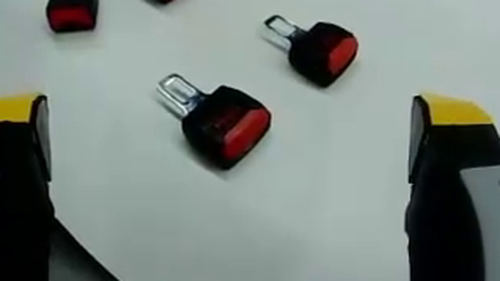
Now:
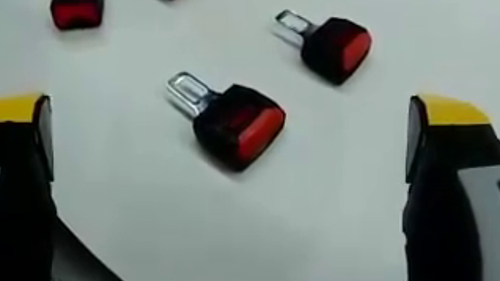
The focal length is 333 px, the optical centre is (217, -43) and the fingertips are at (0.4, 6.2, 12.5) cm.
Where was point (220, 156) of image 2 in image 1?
[208, 155]
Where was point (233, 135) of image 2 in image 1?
[219, 135]
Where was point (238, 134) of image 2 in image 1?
[224, 133]
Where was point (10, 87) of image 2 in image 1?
[7, 87]
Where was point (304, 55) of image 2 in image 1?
[291, 59]
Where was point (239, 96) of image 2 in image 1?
[226, 97]
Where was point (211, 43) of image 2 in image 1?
[202, 46]
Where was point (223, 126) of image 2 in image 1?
[209, 126]
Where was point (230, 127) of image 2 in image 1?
[216, 127]
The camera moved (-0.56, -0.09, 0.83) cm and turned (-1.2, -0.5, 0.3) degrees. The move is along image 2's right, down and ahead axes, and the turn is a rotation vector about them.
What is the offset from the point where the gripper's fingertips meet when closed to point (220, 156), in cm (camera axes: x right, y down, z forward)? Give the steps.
In image 1: (208, 155)
Lens distortion: noticeable, but triangulation still works here
With the camera's turn undone = (208, 155) rotated by (1.2, 0.5, -0.3) degrees = (212, 146)
Disparity in y = 146 − 156 = -10 px
Pixels from centre = 146 − (-43) = 189 px
Depth = (focal length × move down − pixels from centre × move ahead) / disparity = (333 × (-0.09) − 189 × 0.83) / (-10) = (-29.97 − 156.87) / (-10) = -186.84 / (-10) = 18.7 cm
Right of the camera ≈ 0.2 cm
Down from the camera ≈ 12.8 cm
From the fingertips = (right, down, depth) − fingertips = (0.2, 12.8, 18.7) − (0.4, 6.2, 12.5) = (-0.2, 6.6, 6.2) cm
Would closing now pinch that exact spot? no
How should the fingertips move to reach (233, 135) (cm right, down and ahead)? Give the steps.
In image 1: (219, 135)
Lens distortion: noticeable, but triangulation still works here
With the camera's turn undone = (219, 135) rotated by (1.2, 0.5, -0.3) degrees = (223, 126)
Disparity in x = 223 − 233 = -10 px
Pixels from centre = 223 − 217 = 6 px
Depth = (focal length × move right − pixels from centre × move ahead) / disparity = (333 × (-0.56) − 6 × 0.83) / (-10) = (-186.48 − 4.98) / (-10) = -191.46 / (-10) = 19.1 cm
Right of the camera ≈ 1.0 cm
Down from the camera ≈ 11.4 cm
From the fingertips = (right, down, depth) − fingertips = (1.0, 11.4, 19.1) − (0.4, 6.2, 12.5) = (0.6, 5.2, 6.6) cm
Would closing now pinch that exact spot? no
